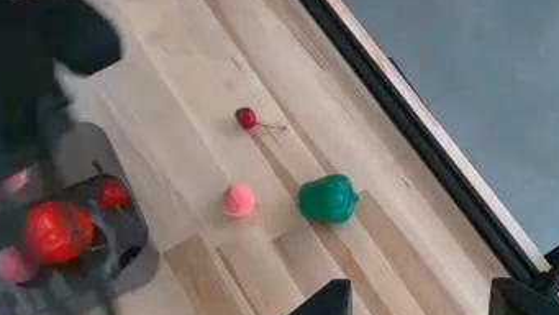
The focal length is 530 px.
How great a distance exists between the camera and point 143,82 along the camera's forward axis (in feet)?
2.026

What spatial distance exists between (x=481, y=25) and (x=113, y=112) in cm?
150.1

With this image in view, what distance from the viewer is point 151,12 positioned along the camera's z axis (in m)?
0.662

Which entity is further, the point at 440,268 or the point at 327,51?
the point at 327,51

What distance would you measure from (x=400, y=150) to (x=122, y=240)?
0.967 feet

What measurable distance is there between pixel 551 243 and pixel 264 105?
1152mm

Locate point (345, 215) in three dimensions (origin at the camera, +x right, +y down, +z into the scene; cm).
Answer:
(6.4, 5.6, 50.8)

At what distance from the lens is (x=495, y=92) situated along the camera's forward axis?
5.377 ft

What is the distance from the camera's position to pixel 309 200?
520mm

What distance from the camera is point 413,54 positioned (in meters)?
1.715

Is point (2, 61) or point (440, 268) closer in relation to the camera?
point (2, 61)

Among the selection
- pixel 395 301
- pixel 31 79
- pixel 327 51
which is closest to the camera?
pixel 31 79

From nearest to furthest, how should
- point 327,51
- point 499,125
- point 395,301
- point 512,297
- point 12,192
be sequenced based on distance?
point 512,297 < point 395,301 < point 12,192 < point 327,51 < point 499,125

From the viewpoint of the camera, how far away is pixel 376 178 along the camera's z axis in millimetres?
556

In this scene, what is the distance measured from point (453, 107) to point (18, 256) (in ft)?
4.517

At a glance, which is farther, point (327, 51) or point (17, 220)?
point (327, 51)

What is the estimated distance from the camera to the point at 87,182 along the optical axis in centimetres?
56.1

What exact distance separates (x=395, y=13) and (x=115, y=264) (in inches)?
59.11

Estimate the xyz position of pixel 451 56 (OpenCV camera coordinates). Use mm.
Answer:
(565, -332, 1710)

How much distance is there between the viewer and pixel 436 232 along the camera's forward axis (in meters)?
0.525

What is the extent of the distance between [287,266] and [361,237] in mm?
79

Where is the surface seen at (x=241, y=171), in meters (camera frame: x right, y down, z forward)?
(-0.036, 0.015, 0.565)

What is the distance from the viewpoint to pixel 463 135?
61.79 inches
